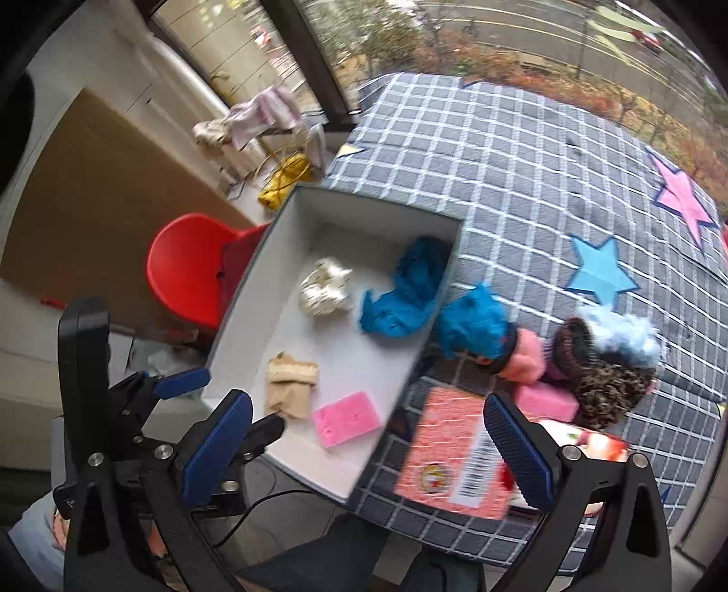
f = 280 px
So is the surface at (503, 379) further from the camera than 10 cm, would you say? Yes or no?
Yes

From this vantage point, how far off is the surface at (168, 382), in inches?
7.0 in

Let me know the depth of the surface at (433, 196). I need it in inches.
14.0 in

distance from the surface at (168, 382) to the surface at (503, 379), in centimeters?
32.9 cm

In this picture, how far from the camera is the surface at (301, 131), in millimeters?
905 mm

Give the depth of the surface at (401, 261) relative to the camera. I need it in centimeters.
32.6 cm

